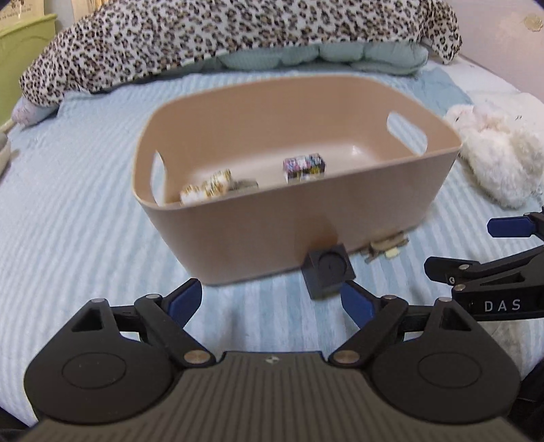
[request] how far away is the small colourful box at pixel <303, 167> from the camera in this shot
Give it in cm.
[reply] 30.5
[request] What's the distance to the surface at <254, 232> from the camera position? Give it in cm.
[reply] 17.1
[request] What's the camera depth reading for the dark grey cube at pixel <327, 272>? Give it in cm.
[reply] 19.7
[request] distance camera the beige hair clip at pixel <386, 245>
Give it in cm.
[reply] 24.2
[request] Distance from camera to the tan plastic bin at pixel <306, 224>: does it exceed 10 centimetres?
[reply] yes
